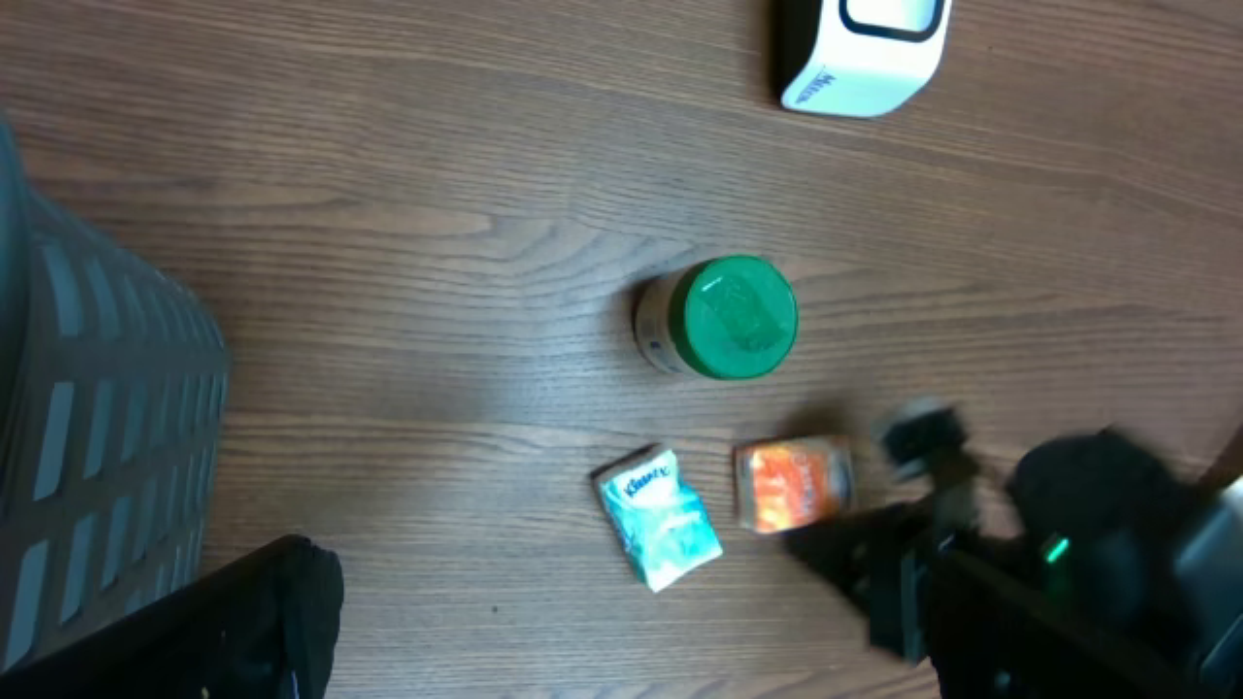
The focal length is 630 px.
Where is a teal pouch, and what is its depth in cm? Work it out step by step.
Pixel: (653, 505)
Edge pixels: (630, 459), (686, 572)
Apparent size = √((686 - 630)² + (572 - 459)²) = 126 px
Physical size ≈ 7.6 cm
Distance from the camera = focal length · physical size / apparent size = 630 · 7.6 / 126 = 38.0 cm
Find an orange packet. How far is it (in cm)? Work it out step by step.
Pixel: (797, 478)
Edge pixels: (789, 441), (799, 526)
Apparent size = √((799 - 789)² + (526 - 441)²) = 86 px
Physical size ≈ 5.4 cm
Distance from the camera = focal length · physical size / apparent size = 630 · 5.4 / 86 = 39.6 cm
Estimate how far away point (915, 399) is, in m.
0.46
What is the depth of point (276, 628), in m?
0.08
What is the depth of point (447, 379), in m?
0.37
